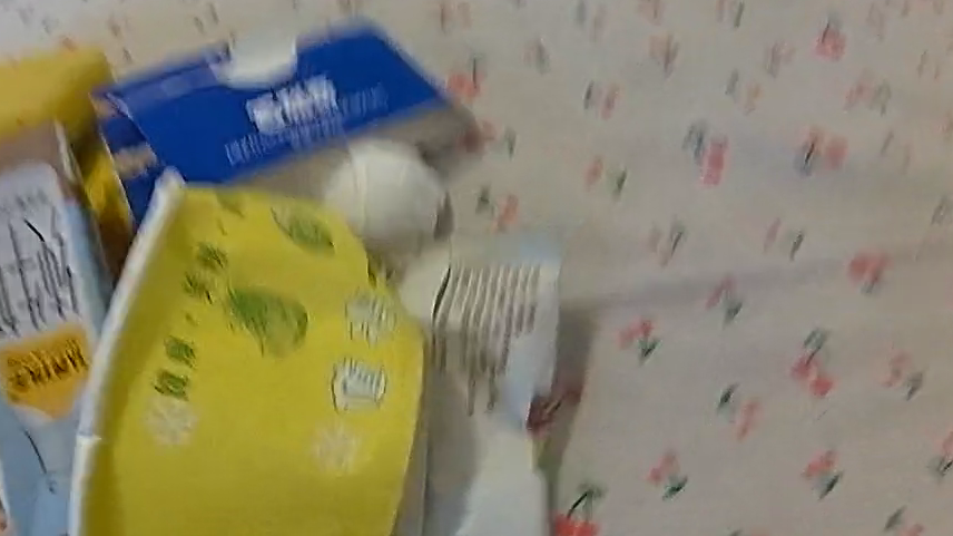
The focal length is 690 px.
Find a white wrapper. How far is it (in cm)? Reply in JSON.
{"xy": [490, 430], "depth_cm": 17.9}
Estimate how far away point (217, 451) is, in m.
0.138
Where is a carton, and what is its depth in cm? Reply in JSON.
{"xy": [33, 305], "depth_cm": 17.3}
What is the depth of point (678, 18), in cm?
22.4
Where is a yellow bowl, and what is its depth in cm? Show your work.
Pixel: (256, 408)
Edge pixels: (92, 419), (405, 481)
Size in the image = √((405 - 92)² + (481 - 419)²) = 319 px
Physical size ≈ 6.8 cm
Distance = focal length × physical size / size in the image = 690 × 6.8 / 319 = 14.7 cm
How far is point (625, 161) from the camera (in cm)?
20.9
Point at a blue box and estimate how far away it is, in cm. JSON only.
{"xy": [290, 105], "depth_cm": 19.4}
